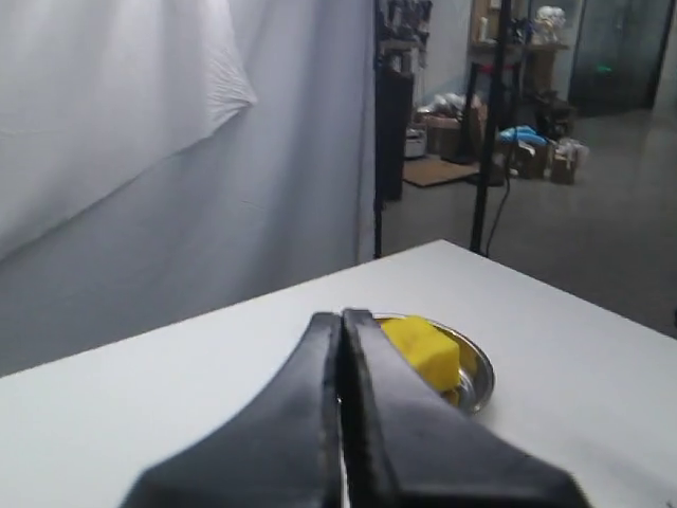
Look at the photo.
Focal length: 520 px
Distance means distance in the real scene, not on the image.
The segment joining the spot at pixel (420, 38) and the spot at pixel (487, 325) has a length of 384.7 centimeters.
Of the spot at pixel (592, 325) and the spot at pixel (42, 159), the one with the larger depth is the spot at pixel (42, 159).
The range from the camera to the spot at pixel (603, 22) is 508.1 centimeters.
